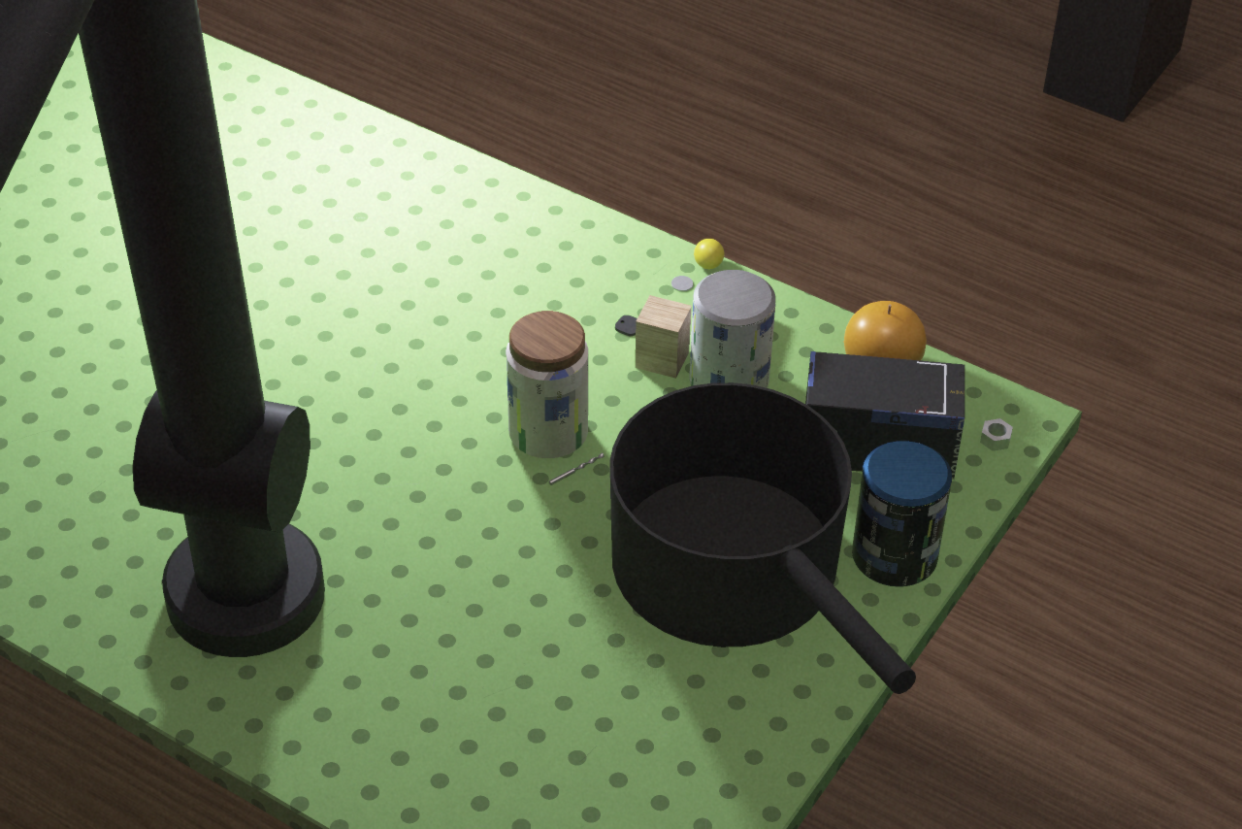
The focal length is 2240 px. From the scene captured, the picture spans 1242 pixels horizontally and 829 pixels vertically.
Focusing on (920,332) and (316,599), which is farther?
(920,332)

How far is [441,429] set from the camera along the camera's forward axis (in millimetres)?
2034

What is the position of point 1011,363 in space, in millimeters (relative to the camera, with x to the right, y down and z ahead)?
(531, -69, 3044)

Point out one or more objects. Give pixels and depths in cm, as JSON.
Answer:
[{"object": "pot", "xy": [735, 503], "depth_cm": 197.0}, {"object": "coin", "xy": [682, 283], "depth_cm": 217.4}]

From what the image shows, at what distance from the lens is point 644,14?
3.60 meters

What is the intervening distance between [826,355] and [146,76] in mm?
759

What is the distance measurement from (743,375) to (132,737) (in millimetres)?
969

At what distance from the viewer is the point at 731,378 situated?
6.651 feet

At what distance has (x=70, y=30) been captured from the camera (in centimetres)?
130.2

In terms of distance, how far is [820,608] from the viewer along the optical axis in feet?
5.71

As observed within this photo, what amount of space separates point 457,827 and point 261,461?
32.1 centimetres

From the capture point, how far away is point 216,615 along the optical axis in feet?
6.01

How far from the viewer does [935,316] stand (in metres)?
3.11

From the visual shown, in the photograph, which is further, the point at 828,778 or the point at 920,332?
the point at 920,332

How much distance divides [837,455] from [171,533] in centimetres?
58.0

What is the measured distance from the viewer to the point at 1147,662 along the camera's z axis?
268.5cm

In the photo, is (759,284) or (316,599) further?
(759,284)

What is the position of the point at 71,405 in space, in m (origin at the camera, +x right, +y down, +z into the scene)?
(-0.503, -0.008, 2.049)
